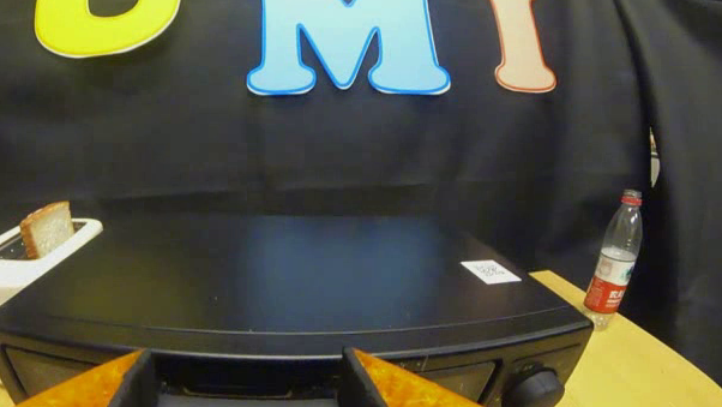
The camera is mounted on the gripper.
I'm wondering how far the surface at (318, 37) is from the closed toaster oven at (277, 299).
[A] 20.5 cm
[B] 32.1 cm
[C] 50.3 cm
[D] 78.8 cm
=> C
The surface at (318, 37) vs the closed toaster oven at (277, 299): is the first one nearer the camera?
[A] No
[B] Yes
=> A
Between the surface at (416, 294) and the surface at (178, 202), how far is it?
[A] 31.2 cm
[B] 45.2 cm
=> B
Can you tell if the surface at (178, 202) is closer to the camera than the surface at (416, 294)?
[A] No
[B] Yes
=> A
